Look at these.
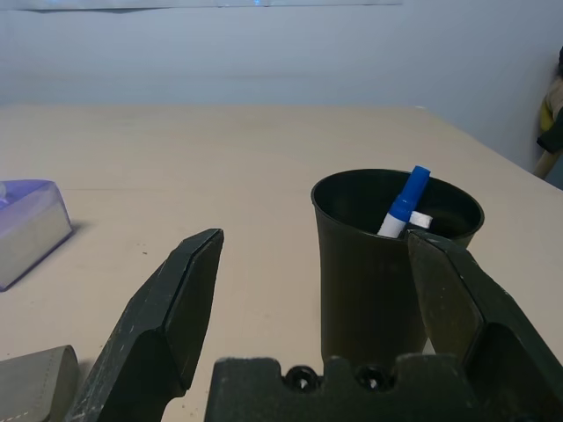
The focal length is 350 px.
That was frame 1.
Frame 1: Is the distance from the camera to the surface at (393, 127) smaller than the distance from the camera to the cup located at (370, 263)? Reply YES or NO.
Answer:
NO
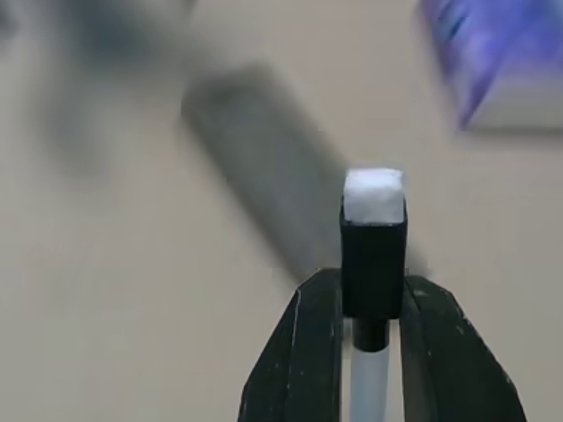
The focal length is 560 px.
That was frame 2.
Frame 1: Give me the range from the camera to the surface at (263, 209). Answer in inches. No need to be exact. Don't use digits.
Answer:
sixteen inches
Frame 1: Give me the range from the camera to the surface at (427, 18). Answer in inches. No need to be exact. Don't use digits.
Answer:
forty-seven inches
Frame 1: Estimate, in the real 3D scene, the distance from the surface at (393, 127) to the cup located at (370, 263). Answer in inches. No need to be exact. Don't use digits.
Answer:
twenty-seven inches
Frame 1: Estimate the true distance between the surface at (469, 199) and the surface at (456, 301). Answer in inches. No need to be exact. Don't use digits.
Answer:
four inches
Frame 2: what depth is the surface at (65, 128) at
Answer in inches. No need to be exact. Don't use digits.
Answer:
eleven inches
